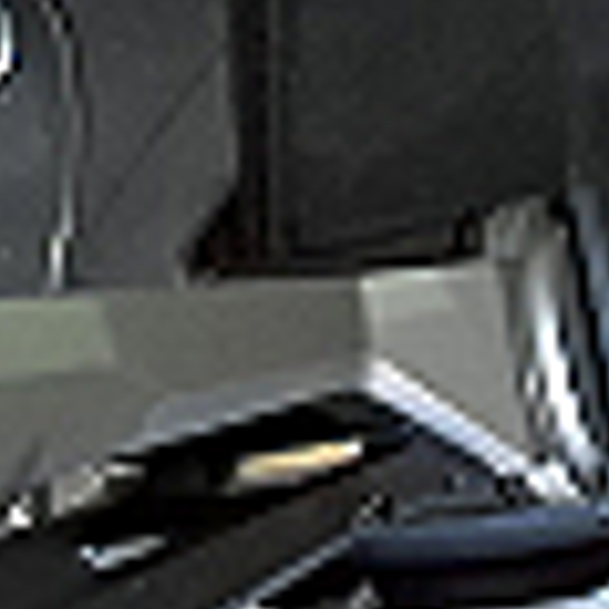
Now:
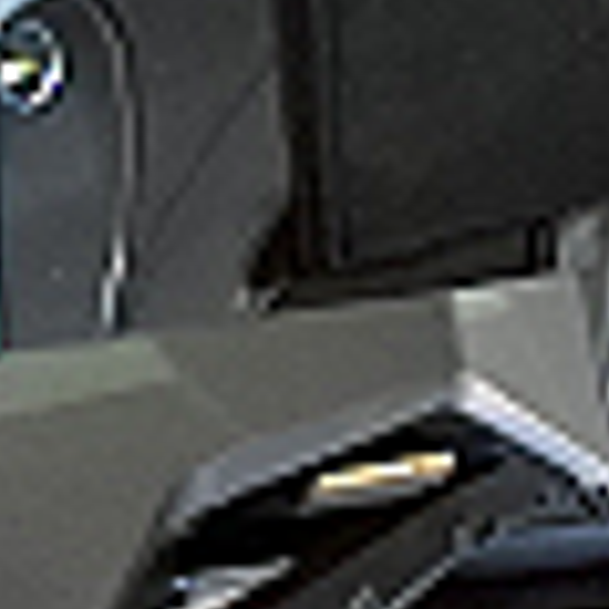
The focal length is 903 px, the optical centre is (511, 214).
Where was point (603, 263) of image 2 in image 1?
[527, 253]
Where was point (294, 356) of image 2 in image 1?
[177, 325]
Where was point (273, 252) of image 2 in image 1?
[212, 242]
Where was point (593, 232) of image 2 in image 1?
[520, 224]
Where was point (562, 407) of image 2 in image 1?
[472, 393]
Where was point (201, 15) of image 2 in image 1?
[155, 0]
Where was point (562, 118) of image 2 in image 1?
[506, 115]
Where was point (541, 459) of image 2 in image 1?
[449, 443]
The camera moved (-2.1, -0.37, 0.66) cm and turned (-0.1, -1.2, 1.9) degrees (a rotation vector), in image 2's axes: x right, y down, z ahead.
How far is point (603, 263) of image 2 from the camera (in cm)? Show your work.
In image 1: (527, 253)
Lens distortion: small
With the camera's turn undone = (527, 253) rotated by (0.1, 1.2, -1.9) degrees = (547, 251)
Shift in x = 547 − 603 = -56 px
Pixels from centre = 547 − 511 = 36 px
Depth = (focal length × move right − pixels from centre × move ahead) / shift = (903 × (-2.1) − 36 × 0.66) / (-56) = (-1896.3 − 23.76) / (-56) = -1920.06 / (-56) = 34.3 cm
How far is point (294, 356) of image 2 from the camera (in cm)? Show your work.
In image 1: (177, 325)
Lens distortion: small
With the camera's turn undone = (177, 325) rotated by (0.1, 1.2, -1.9) degrees = (202, 333)
Shift in x = 202 − 294 = -92 px
Pixels from centre = 202 − 511 = -309 px
Depth = (focal length × move right − pixels from centre × move ahead) / shift = (903 × (-2.1) − (-309) × 0.66) / (-92) = (-1896.3 − (-203.94)) / (-92) = -1692.36 / (-92) = 18.4 cm
